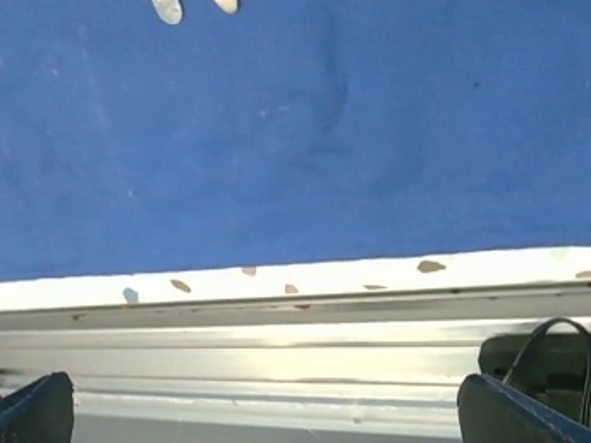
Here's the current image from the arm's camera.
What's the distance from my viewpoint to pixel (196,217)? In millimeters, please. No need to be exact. around 344 mm
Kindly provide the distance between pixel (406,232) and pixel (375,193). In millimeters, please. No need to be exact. around 23 mm
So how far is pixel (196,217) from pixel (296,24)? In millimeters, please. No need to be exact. around 119 mm
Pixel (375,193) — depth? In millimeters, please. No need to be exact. around 296 mm
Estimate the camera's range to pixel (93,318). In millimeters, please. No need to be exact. around 446 mm
